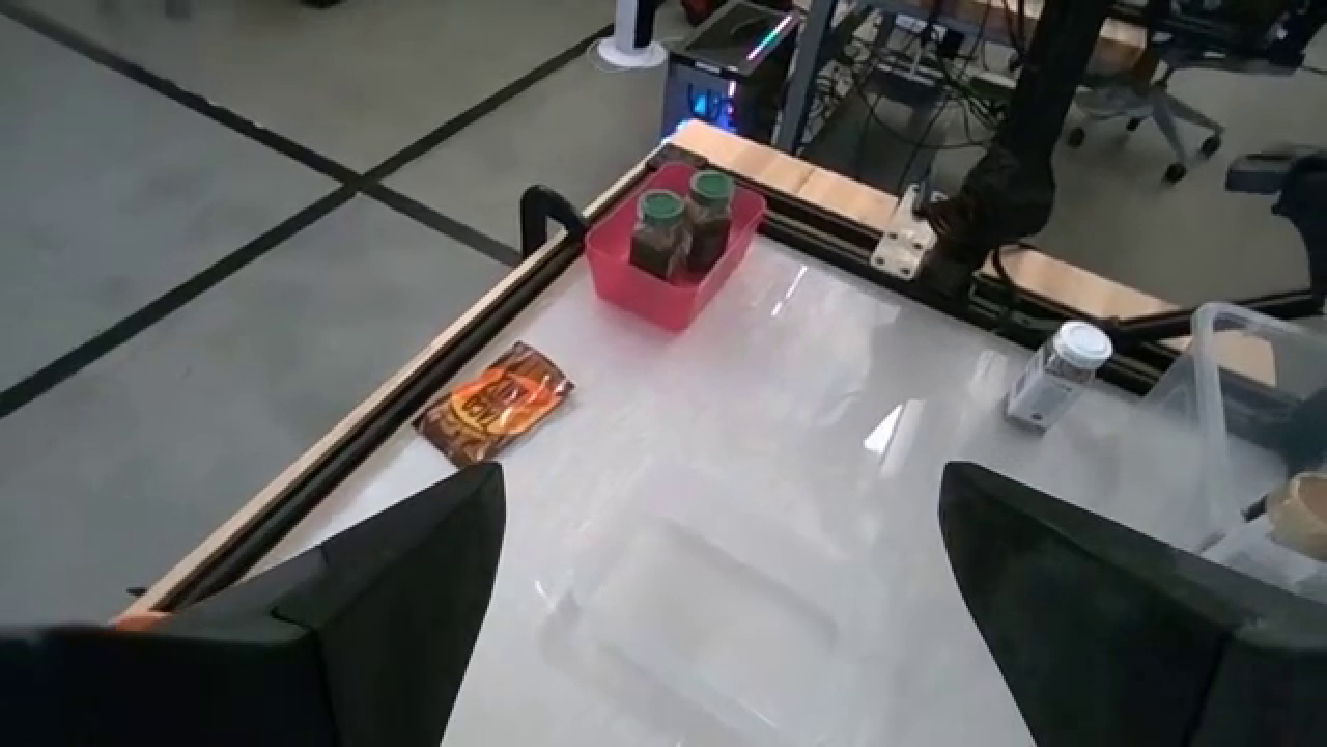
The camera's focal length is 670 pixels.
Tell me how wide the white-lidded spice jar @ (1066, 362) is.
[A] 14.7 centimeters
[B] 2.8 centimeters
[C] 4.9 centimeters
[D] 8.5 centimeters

[C] 4.9 centimeters

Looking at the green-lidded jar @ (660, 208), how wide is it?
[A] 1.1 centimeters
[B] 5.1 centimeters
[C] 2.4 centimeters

[B] 5.1 centimeters

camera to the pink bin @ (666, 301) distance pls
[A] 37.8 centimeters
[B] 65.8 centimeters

[B] 65.8 centimeters

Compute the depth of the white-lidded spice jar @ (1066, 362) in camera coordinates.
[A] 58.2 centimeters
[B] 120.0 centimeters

[A] 58.2 centimeters

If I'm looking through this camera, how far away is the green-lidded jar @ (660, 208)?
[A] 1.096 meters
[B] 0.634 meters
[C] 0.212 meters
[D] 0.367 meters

[B] 0.634 meters

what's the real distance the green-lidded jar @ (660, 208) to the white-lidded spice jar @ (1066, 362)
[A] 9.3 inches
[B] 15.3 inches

[B] 15.3 inches

